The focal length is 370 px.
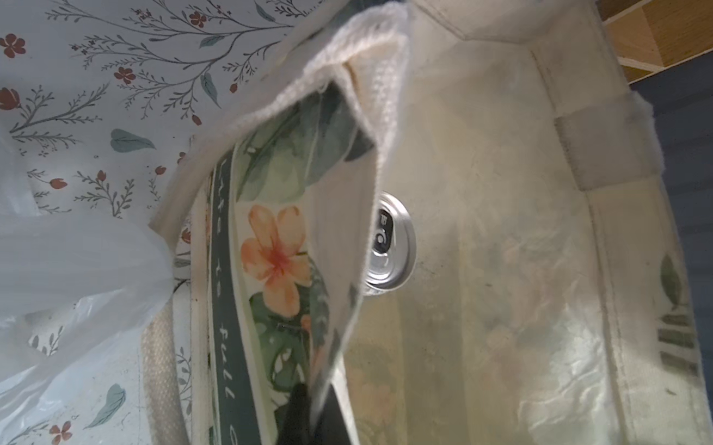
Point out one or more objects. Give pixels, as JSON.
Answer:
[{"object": "can", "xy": [392, 241]}]

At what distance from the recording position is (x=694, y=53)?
52.5 cm

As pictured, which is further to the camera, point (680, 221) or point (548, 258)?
point (680, 221)

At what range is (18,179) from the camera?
8.55 inches

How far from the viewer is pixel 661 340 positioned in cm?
22.3

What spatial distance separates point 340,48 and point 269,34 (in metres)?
0.329

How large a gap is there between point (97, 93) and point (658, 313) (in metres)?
0.392

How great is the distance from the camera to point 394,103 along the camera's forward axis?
0.084 metres

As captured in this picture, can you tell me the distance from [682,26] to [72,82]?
715 millimetres

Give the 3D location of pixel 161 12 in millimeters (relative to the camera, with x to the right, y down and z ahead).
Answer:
(-176, -177, 299)

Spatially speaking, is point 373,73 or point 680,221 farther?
point 680,221

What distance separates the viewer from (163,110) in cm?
28.8

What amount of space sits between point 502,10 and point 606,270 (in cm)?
14.8

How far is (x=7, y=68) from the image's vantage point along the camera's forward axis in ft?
0.740

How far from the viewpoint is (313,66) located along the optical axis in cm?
8.3

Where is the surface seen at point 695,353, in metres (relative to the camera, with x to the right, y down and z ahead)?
(0.172, 0.062, 0.218)

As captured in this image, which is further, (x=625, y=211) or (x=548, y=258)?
(x=548, y=258)

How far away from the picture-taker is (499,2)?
0.180 meters
